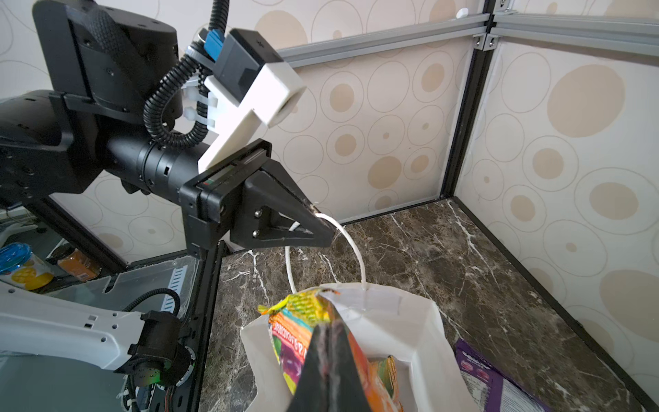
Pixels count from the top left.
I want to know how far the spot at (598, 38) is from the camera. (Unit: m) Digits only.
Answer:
0.323
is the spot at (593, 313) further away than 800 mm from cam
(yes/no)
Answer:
no
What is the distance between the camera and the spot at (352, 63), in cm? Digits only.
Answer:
49.2
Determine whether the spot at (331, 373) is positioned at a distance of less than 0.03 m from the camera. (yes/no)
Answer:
no
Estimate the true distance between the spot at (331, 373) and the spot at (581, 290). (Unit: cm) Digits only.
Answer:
62.2
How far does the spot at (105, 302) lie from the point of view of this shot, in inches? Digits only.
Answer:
23.6
